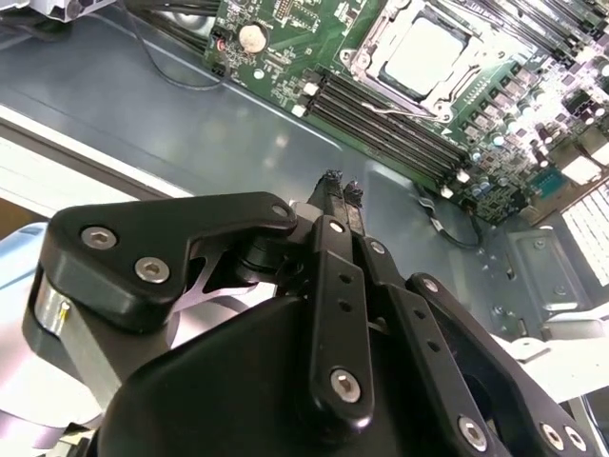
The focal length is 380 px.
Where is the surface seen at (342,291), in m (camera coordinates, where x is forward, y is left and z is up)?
(0.086, -0.009, -0.015)

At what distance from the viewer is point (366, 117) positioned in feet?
1.008

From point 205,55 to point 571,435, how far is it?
310 millimetres

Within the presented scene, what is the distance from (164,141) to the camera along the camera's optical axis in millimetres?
230

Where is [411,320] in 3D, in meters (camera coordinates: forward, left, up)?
(0.087, -0.025, -0.022)

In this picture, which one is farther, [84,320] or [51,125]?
[51,125]

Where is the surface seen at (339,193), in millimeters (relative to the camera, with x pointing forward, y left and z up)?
(150, -14, 13)

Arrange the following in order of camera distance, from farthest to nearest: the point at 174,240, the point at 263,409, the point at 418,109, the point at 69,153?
the point at 418,109
the point at 69,153
the point at 174,240
the point at 263,409

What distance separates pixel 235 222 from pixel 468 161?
26.6 centimetres

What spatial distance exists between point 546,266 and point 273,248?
0.829ft

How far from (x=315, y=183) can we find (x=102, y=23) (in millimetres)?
196

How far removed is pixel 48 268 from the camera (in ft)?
0.229

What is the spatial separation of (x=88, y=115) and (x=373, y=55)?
0.192 m

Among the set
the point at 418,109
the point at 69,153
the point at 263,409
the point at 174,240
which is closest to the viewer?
the point at 263,409

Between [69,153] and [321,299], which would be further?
[69,153]

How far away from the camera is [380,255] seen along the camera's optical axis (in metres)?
0.120

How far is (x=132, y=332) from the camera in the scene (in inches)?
2.79

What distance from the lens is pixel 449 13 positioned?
0.824 feet

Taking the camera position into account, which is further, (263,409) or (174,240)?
(174,240)

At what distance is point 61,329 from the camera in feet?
0.245

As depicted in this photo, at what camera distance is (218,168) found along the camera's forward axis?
0.780ft

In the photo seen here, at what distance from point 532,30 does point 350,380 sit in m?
0.285

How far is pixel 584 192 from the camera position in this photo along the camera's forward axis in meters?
0.290
